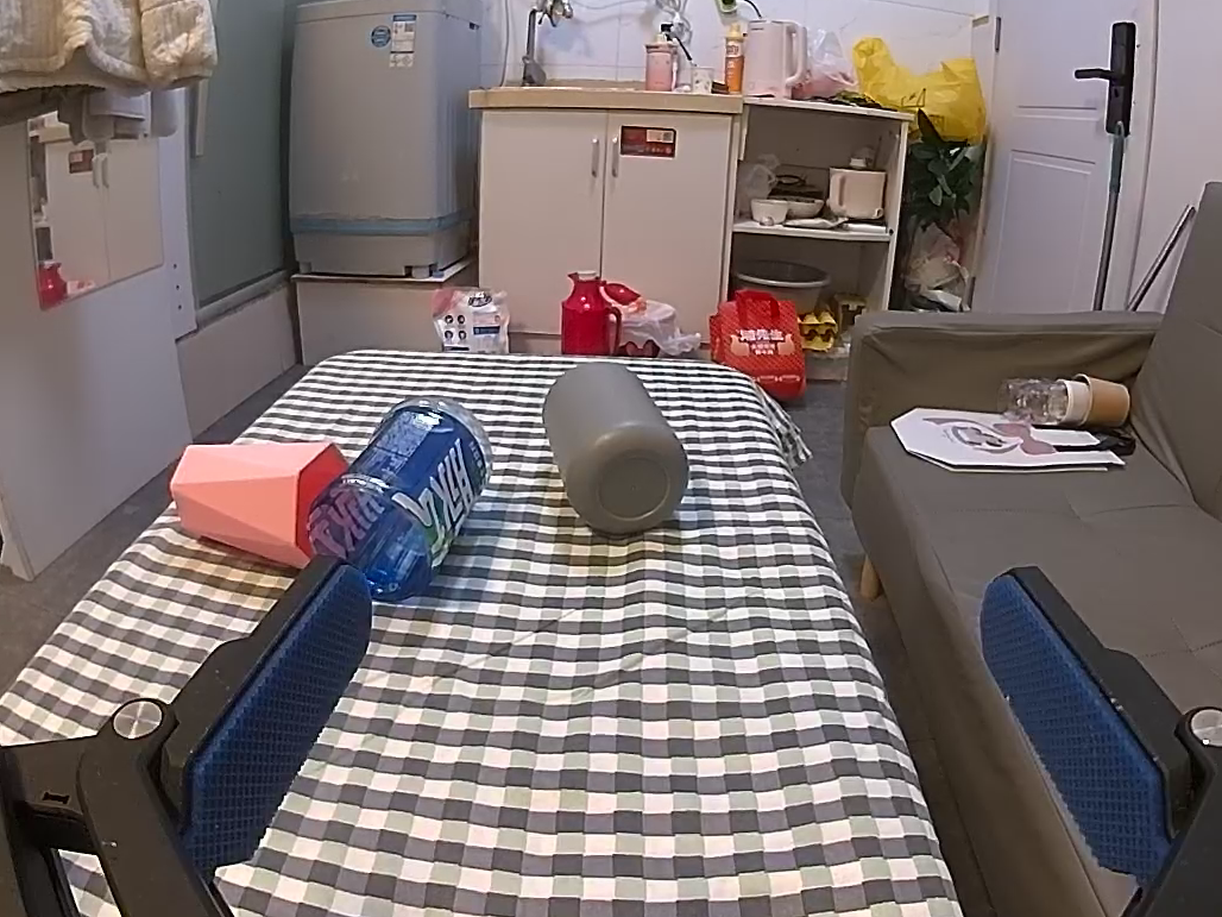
Query: Tell me whether the grey canister is left or right of the paper cup at pixel 1096,399 in the image.
Result: left
Query: The grey canister doesn't move. Which way, right or left, does the pink cup at pixel 252,492 need to travel in the image to reach it?
Result: right
Query: Does the grey canister exceed the width that fits between gripper fingers opened to 5 cm? Answer yes or no.
Result: Yes
Query: Is the grey canister farther from the camera or closer to it than the paper cup at pixel 1096,399?
Result: closer
Query: Is the paper cup at pixel 1096,399 closer to the camera than the pink cup at pixel 252,492? Answer closer if so, farther if not.
Result: farther
